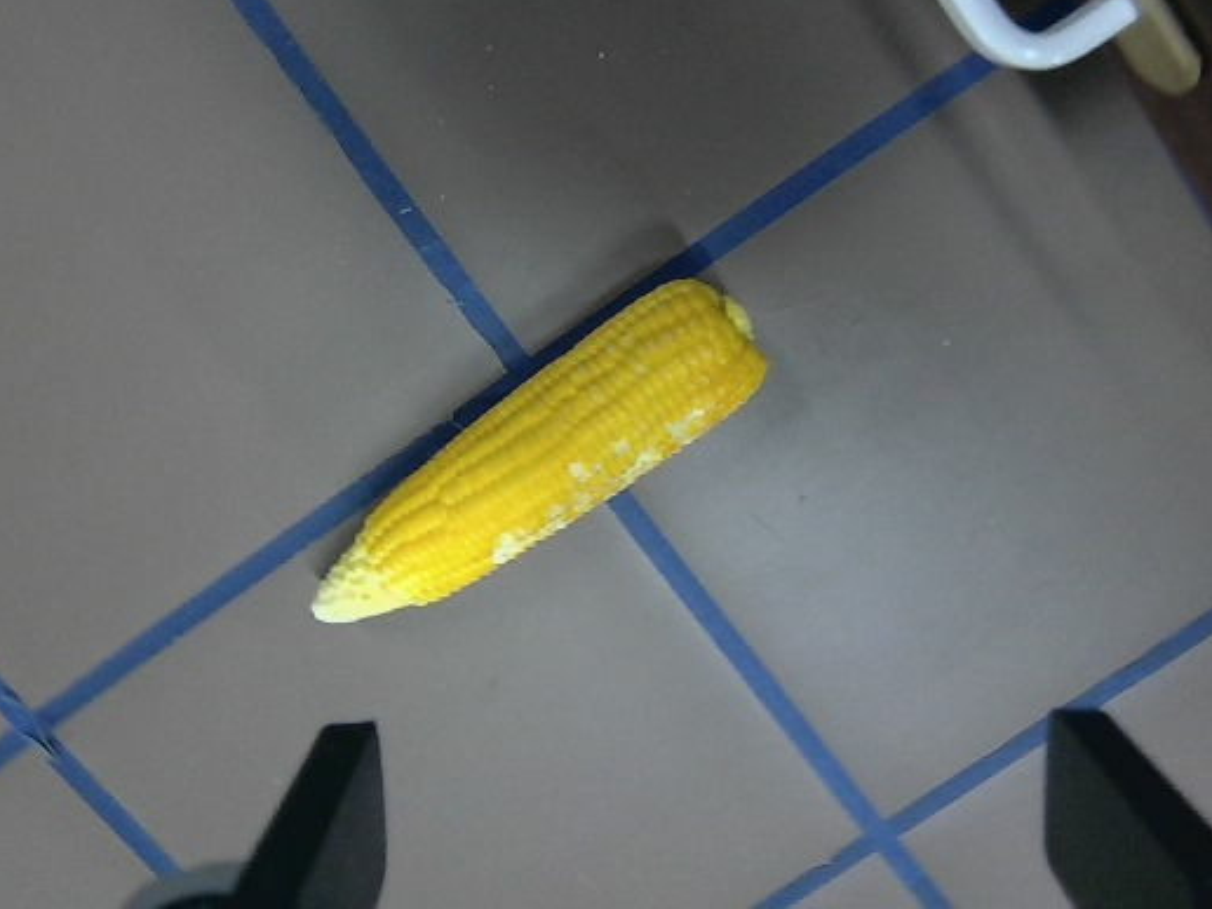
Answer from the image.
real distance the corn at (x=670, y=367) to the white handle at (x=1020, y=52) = 150 millimeters
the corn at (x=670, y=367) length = 185 millimeters
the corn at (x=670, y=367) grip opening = 46 millimeters
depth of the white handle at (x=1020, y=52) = 239 millimeters
